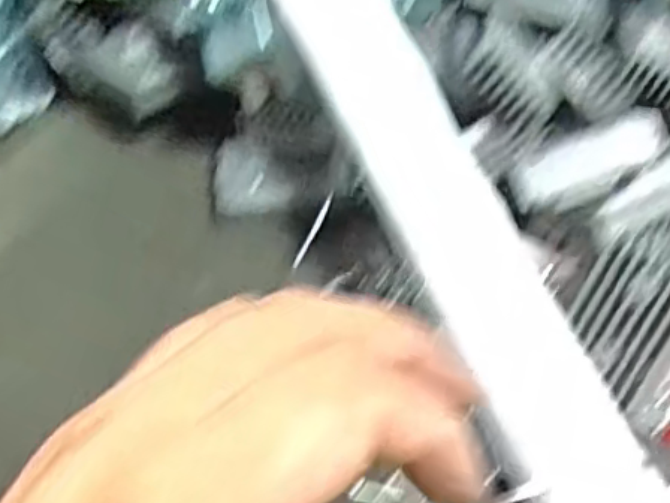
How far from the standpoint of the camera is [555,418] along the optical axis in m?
0.22

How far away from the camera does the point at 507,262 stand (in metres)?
0.23

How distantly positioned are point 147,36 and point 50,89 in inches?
2.06

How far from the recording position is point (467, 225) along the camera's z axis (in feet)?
0.77

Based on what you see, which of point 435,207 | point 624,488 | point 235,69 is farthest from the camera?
point 235,69

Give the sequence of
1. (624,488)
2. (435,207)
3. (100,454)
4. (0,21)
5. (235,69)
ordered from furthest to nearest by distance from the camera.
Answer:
(0,21) > (235,69) > (435,207) > (624,488) > (100,454)

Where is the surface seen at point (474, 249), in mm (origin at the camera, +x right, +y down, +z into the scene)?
(39, -1, 232)

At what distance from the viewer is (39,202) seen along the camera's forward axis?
0.33 metres

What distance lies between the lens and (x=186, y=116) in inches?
13.61

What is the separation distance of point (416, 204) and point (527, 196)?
0.04 metres

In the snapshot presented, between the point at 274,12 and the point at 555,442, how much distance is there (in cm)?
15.3

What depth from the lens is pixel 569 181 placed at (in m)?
0.26

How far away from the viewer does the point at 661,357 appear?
23.5cm

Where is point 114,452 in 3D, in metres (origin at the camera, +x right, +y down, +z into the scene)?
(-0.037, 0.034, 0.147)

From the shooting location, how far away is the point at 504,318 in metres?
0.23

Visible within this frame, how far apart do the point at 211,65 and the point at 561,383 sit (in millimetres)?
154

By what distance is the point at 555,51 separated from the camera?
0.923 ft

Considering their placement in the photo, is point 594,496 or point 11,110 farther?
point 11,110

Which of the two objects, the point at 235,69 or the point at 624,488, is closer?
the point at 624,488

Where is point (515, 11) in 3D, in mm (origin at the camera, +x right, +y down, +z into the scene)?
(63, -84, 294)

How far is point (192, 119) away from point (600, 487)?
21.4 centimetres
